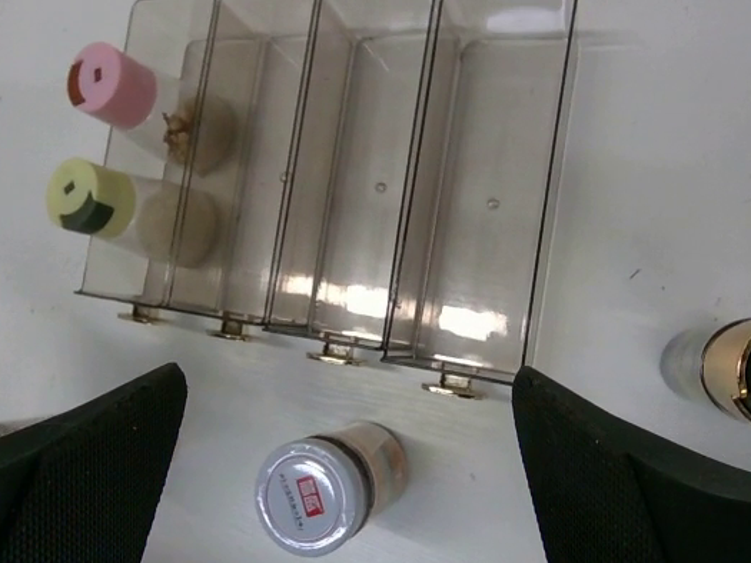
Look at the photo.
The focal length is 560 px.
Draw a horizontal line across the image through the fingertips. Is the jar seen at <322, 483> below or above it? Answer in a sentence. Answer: In the image, the jar seen at <322, 483> is below the fingertips.
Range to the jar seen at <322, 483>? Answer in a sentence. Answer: The camera is 293 millimeters from the jar seen at <322, 483>.
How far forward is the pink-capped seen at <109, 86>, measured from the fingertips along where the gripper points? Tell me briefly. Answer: Still 247 millimeters.
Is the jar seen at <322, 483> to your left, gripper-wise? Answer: Yes
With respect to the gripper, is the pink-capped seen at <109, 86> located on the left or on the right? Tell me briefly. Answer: Should be left.
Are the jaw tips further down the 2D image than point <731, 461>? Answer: No.
